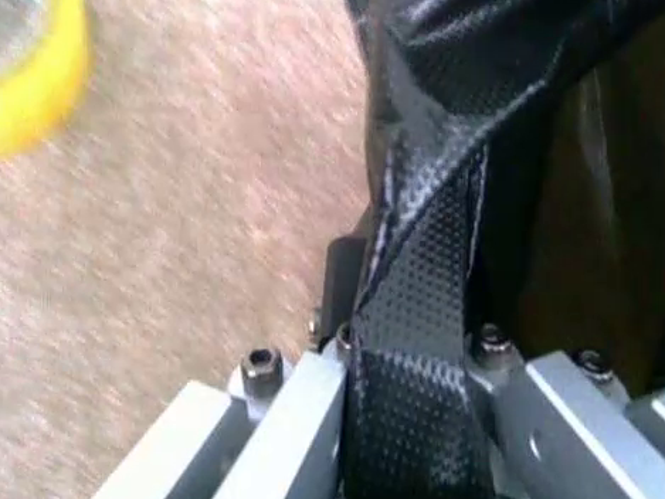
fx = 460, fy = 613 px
Which of pixel (x=401, y=348) and pixel (x=175, y=339) is at the front, depth-wise?
A) pixel (x=175, y=339)
B) pixel (x=401, y=348)
Answer: B
Which of pixel (x=104, y=95) and pixel (x=618, y=447) is at the front, depth-wise?
A) pixel (x=618, y=447)
B) pixel (x=104, y=95)
Answer: A
Which of pixel (x=566, y=434) and pixel (x=53, y=403) is at the front, depth-wise?
A) pixel (x=53, y=403)
B) pixel (x=566, y=434)
Answer: B
Give me the range from the camera to pixel (x=155, y=23).
A) 0.175 m
B) 0.334 m
Answer: B
Please compute the straight-line distance between pixel (x=53, y=403) and pixel (x=618, y=447).
A) 0.283 m
B) 0.063 m
C) 0.133 m
Answer: A
How far off is pixel (x=175, y=339) from pixel (x=155, y=23)?
A) 0.466 m
B) 0.284 m
C) 0.763 m
D) 0.174 m
Answer: D
Tell me the distance between pixel (x=401, y=348) and pixel (x=104, y=95).
A) 0.291 m
B) 0.144 m
C) 0.587 m
Answer: A
